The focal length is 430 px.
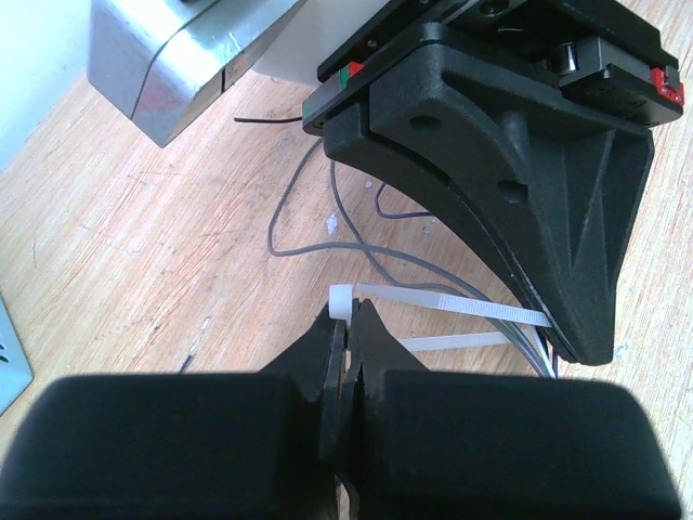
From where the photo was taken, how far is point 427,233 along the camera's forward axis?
246 mm

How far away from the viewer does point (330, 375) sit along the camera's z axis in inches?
3.18

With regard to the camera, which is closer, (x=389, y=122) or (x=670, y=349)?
(x=389, y=122)

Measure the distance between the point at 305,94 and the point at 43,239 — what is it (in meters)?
0.279

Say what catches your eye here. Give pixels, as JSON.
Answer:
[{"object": "white zip tie", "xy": [455, 307]}]

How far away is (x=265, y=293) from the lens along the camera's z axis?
270 mm

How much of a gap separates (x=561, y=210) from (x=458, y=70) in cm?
5.5

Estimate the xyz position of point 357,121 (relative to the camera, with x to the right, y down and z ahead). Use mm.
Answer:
(3, -36, 109)

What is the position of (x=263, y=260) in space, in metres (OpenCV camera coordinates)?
(-0.055, -0.001, 0.283)

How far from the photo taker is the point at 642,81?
0.361ft

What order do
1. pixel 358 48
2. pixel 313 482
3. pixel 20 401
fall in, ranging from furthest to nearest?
pixel 20 401 > pixel 358 48 > pixel 313 482

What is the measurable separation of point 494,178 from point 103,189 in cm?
38.9

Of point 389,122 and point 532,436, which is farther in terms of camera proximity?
point 389,122

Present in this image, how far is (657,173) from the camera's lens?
21.2 cm

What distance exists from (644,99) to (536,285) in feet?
0.188

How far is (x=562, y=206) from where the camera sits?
12.1 cm

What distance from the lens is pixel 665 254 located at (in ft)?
0.639

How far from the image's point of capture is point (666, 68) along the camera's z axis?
0.115 metres
